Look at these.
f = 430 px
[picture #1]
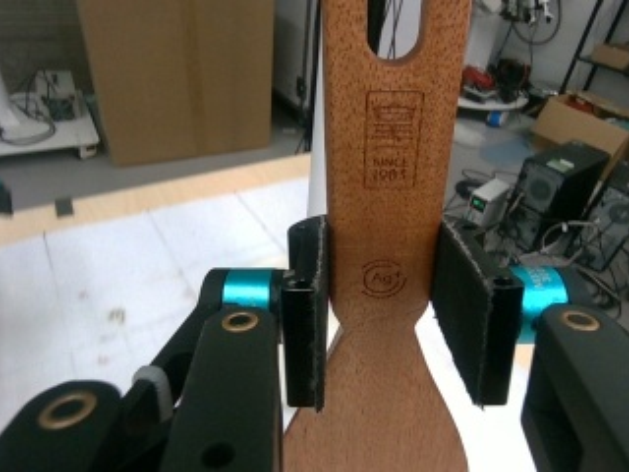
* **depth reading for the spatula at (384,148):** 3.2 in
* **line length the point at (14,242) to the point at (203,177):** 10.9 in
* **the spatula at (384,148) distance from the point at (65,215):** 24.9 in
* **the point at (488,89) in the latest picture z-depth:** 112.1 in
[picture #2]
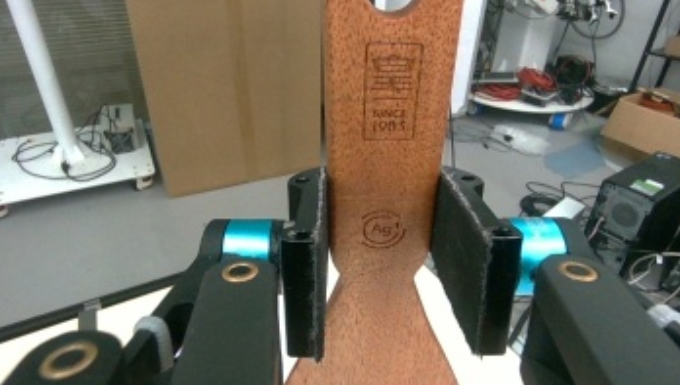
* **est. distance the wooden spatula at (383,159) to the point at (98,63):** 98.5 in
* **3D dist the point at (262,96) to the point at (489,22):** 75.2 in
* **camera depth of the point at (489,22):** 115.3 in
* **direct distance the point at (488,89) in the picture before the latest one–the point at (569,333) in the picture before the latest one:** 125.3 in
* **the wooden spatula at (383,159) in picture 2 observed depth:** 3.7 in
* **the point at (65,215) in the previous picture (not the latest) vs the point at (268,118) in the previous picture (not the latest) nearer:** The point at (65,215) in the previous picture (not the latest)
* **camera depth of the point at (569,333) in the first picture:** 2.3 in
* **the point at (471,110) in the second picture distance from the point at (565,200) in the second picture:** 53.3 in
